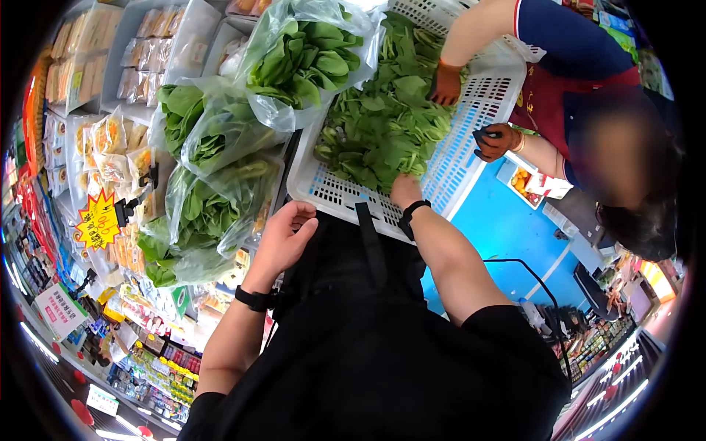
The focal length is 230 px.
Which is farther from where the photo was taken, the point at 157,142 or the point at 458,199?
the point at 458,199

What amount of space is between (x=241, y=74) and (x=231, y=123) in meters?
0.084

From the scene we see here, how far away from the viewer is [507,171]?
1.365m

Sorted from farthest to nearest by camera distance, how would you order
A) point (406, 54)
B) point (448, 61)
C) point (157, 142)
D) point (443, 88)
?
point (406, 54), point (443, 88), point (448, 61), point (157, 142)

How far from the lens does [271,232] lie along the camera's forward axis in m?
0.368

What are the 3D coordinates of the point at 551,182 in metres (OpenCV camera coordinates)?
(1.485, -0.214, 1.127)

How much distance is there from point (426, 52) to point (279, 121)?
1.809 ft

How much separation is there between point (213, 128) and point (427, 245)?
0.452 m

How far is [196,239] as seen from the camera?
45.0 centimetres

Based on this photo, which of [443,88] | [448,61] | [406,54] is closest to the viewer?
[448,61]

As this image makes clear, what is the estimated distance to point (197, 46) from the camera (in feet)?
1.018

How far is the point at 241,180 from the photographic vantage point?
0.430 m

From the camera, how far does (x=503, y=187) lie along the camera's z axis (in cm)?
150.2

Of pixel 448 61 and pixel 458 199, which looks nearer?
pixel 448 61

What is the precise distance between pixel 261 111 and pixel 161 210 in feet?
1.453

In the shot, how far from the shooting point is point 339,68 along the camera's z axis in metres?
0.308

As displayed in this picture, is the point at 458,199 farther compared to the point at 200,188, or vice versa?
the point at 458,199

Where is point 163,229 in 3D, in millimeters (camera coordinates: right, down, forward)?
(-425, 41, 392)

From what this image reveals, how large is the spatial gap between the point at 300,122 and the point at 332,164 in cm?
44.7

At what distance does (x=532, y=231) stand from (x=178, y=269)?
2.638 meters

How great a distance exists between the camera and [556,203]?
4.492ft

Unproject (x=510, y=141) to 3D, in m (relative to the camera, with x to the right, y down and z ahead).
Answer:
(0.370, -0.158, 0.396)

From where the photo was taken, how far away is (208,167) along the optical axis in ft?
1.047
